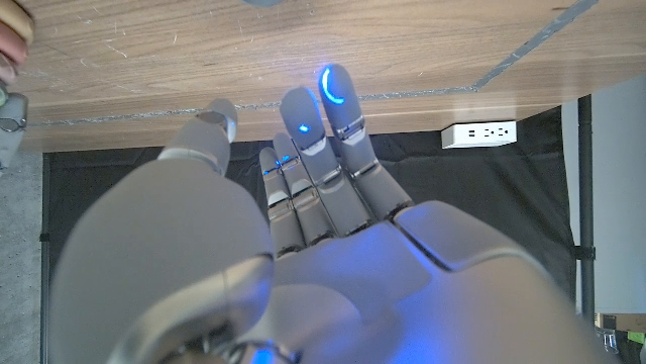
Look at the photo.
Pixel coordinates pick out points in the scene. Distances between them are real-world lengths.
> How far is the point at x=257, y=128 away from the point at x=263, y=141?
118 millimeters
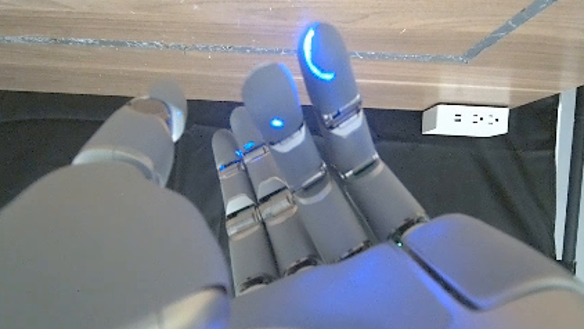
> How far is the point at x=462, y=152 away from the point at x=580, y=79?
226 millimeters
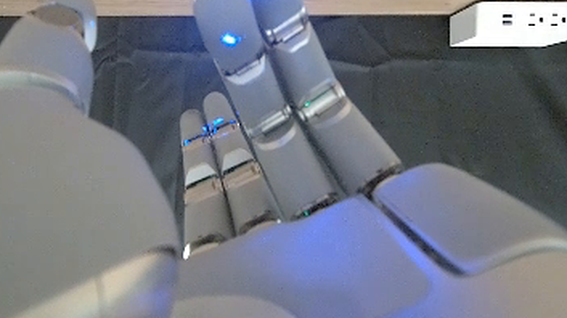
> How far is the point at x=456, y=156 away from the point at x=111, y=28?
551 millimeters
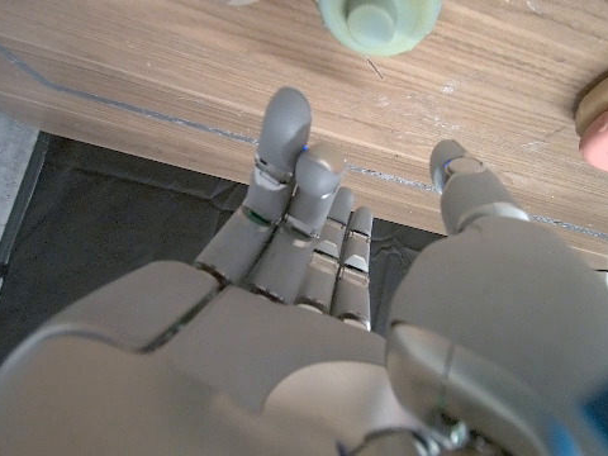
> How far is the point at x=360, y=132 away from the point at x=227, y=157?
269 millimeters
